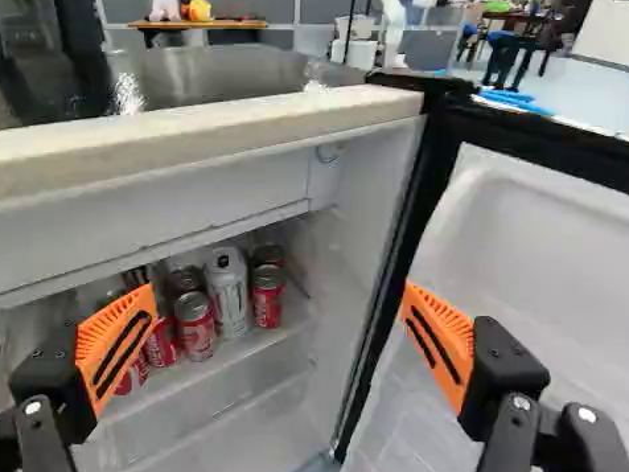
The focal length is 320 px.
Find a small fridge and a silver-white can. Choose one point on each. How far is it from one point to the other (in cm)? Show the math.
Small fridge: pixel (546, 224), depth ≈ 23.7 cm
Silver-white can: pixel (226, 266), depth ≈ 45.0 cm
Offset in the image plane ≈ 28.4 cm
Depth offset = 45.0 - 23.7 = 21.3 cm
Distance = √(offset in the image plane² + depth offset²) = √(28.4² + 21.3²) = 35.5 cm
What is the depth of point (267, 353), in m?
0.537
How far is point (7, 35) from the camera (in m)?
0.496
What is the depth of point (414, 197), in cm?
32.5
